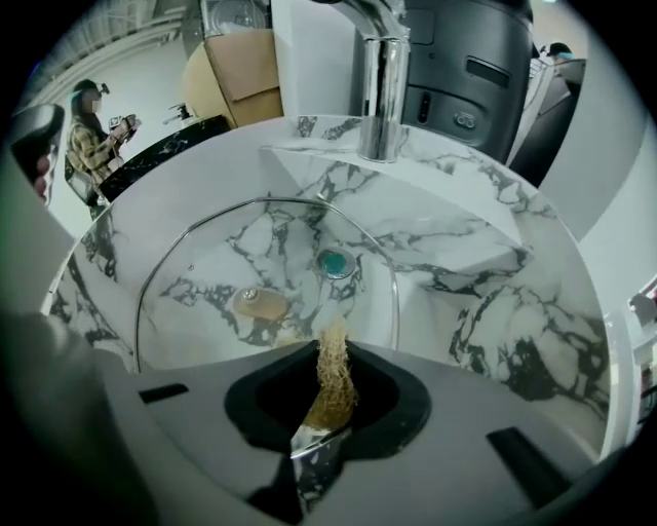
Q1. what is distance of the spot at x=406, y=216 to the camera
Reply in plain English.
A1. The distance from the camera to the spot at x=406, y=216 is 15.1 centimetres.

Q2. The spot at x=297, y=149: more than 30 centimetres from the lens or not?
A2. nope

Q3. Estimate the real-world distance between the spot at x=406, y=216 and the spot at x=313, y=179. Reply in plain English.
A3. The estimated distance from the spot at x=313, y=179 to the spot at x=406, y=216 is 13.1 centimetres.

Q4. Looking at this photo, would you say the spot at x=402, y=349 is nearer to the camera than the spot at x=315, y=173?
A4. yep

